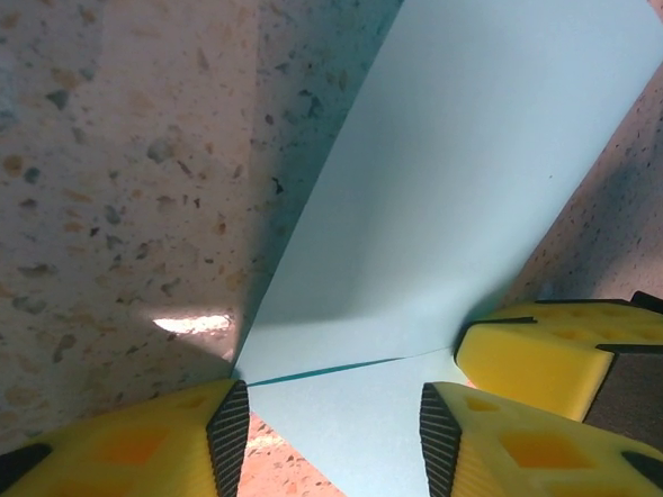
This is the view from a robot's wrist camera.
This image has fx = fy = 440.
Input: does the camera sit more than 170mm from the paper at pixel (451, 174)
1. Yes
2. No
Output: 2. No
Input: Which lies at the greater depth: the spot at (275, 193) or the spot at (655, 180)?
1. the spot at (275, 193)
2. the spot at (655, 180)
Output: 2. the spot at (655, 180)
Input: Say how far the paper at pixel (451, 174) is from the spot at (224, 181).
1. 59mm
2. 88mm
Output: 1. 59mm
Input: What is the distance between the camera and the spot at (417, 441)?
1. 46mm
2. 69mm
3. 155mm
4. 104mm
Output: 3. 155mm
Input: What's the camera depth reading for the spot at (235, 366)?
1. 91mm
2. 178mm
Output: 1. 91mm
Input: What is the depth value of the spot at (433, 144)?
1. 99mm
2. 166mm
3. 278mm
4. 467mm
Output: 1. 99mm
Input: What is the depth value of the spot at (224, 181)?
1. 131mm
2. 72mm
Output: 2. 72mm
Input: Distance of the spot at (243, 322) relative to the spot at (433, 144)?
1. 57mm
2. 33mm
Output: 1. 57mm
